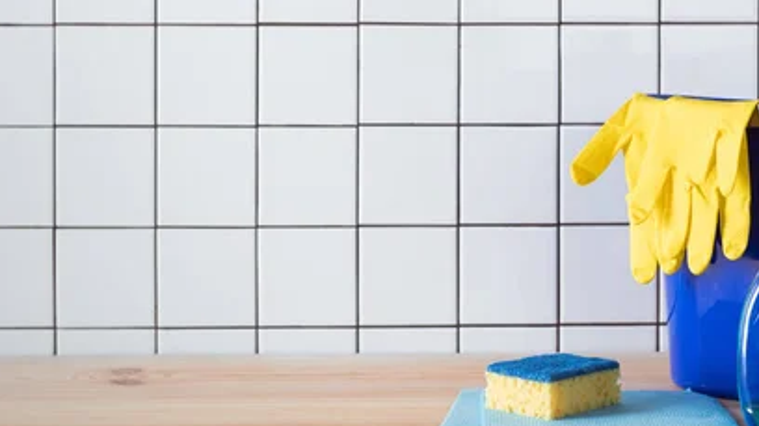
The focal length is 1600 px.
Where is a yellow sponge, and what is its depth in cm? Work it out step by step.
Pixel: (553, 386)
Edges: (488, 387), (618, 382)
Span in pixels = sqrt((618 - 488)^2 + (387 - 382)^2) = 130 px
True span: about 10.5 cm
Distance from the camera = focal length * true span / span in pixels = 1600 * 10.5 / 130 = 129.2 cm
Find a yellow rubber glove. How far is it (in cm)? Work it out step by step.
Pixel: (633, 151)
Edges: (620, 106), (642, 281)
Span in pixels = sqrt((642 - 620)^2 + (281 - 106)^2) = 176 px
True span: about 15.9 cm
Distance from the camera = focal length * true span / span in pixels = 1600 * 15.9 / 176 = 144.5 cm
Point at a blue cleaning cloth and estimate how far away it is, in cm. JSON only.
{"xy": [605, 423], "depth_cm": 126.7}
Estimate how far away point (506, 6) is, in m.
1.630
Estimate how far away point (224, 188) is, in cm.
163.2
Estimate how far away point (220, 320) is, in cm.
163.5
